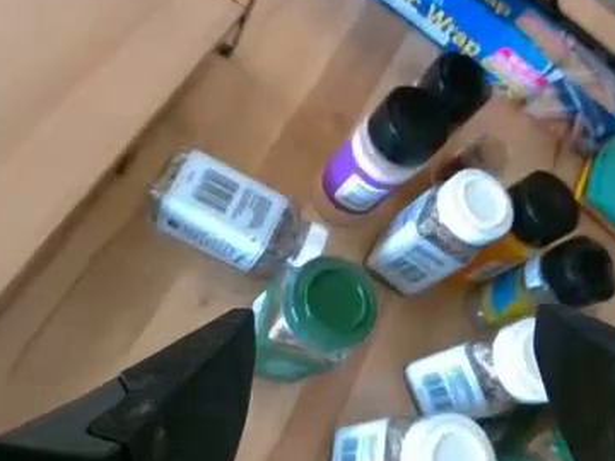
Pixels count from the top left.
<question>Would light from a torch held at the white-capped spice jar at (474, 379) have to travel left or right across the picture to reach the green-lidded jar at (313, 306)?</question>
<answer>left</answer>
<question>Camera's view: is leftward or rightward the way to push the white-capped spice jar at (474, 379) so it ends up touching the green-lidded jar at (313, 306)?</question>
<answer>leftward</answer>
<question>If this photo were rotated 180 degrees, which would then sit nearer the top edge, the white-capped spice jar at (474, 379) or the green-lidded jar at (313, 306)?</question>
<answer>the white-capped spice jar</answer>
